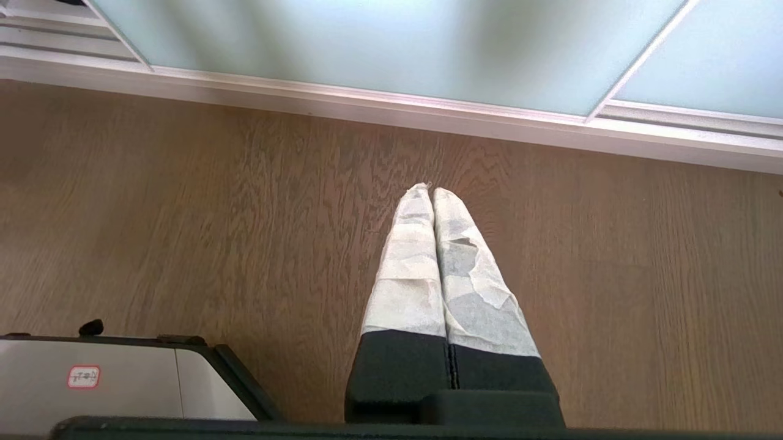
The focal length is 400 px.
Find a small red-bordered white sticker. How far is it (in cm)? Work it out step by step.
Location: (85, 373)
Opposite edges: (68, 377), (99, 377)
Size in pixels = 99 - 68 = 31 px
True size ≈ 3.3 cm
Depth = focal length * true size / size in pixels = 400 * 3.3 / 31 = 42.6 cm
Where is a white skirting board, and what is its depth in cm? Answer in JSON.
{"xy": [643, 139], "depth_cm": 72.5}
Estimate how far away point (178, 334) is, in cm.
69.1
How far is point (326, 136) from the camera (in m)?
0.788
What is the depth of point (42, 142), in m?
0.782
